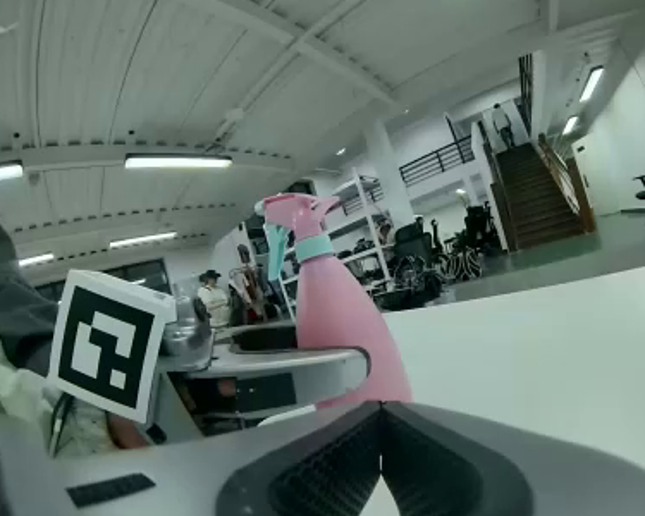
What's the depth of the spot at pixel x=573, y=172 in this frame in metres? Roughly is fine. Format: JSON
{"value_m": 2.9}
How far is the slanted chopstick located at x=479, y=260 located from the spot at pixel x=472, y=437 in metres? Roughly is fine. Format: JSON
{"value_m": null}
